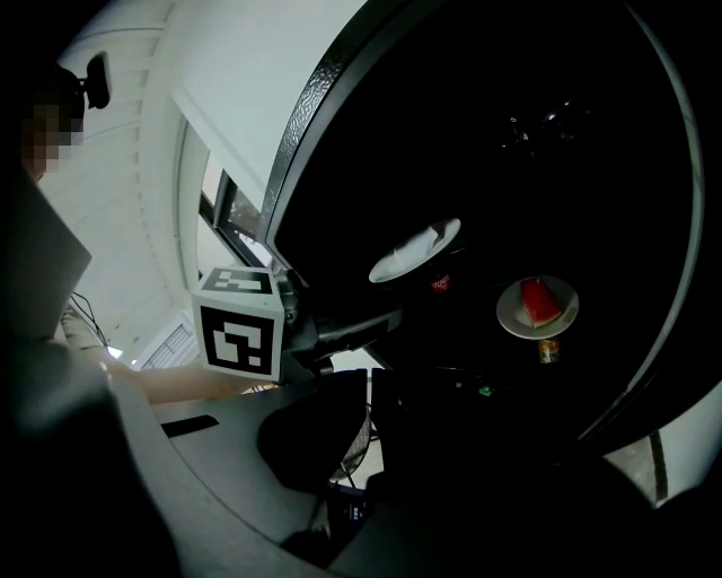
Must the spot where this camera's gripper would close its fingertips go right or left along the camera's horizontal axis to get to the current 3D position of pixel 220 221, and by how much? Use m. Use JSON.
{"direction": "left", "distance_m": 1.244}

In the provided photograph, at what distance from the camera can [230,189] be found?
0.933m

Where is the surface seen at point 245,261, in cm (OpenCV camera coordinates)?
(-104.5, -21.5, 126.0)

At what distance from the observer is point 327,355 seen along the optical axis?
0.482 feet

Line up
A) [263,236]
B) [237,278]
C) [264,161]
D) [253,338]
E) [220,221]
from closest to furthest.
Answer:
1. [253,338]
2. [237,278]
3. [263,236]
4. [264,161]
5. [220,221]

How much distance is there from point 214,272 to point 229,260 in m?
1.810

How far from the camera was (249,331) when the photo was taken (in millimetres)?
92

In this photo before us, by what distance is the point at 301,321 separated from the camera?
130 mm

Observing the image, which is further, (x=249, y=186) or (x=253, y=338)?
(x=249, y=186)

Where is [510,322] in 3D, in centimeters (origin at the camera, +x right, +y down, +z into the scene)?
(24.9, 6.3, 24.4)

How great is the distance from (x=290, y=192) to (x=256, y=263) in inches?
58.07

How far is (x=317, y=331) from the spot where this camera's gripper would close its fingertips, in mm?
44

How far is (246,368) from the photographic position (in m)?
0.098

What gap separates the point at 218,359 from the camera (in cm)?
9.0

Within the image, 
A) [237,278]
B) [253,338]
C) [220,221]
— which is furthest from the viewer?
[220,221]

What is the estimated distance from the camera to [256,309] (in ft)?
0.297

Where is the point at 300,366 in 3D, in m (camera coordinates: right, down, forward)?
(-0.051, 0.060, 0.117)

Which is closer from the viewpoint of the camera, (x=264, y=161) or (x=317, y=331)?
(x=317, y=331)

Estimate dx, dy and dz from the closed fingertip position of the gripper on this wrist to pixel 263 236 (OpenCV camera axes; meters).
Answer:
(-0.137, -0.122, 0.101)

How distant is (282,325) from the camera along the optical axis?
98 mm

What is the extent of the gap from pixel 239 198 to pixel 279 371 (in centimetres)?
144.5

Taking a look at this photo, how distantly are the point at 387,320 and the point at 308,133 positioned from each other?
0.161 metres

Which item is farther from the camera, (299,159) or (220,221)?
(220,221)

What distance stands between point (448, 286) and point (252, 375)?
371 mm

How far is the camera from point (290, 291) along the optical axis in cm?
14.9
